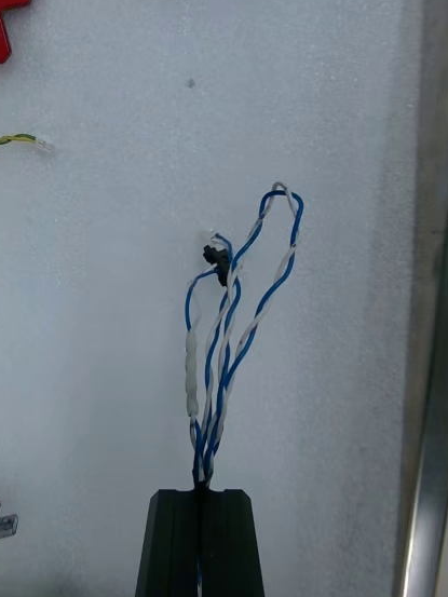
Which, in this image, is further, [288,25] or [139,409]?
[139,409]

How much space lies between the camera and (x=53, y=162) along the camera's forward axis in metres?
0.146

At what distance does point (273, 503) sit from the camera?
0.543 ft

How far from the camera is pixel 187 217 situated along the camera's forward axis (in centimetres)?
14.9

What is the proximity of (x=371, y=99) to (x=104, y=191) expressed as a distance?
96mm

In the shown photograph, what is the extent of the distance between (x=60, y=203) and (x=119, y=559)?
0.142m

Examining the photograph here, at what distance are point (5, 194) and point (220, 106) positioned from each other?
82 mm

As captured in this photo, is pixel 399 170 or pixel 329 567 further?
pixel 329 567

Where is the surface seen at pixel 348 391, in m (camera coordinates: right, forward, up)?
(0.046, 0.160, -0.034)

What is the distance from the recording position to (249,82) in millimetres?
143

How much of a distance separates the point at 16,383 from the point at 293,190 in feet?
0.410

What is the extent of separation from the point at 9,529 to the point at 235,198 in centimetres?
15.5

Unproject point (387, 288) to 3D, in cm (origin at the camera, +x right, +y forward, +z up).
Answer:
(5.8, 15.6, 0.3)

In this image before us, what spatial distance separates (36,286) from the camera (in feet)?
0.501

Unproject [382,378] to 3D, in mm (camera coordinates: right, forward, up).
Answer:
(59, 161, -30)

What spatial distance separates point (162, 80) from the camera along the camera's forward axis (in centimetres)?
14.2

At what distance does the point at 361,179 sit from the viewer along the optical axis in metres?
0.148

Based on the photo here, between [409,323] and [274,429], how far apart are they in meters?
0.063

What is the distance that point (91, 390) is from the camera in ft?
0.521

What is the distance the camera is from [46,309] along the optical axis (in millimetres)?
154

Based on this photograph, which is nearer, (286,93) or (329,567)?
(286,93)
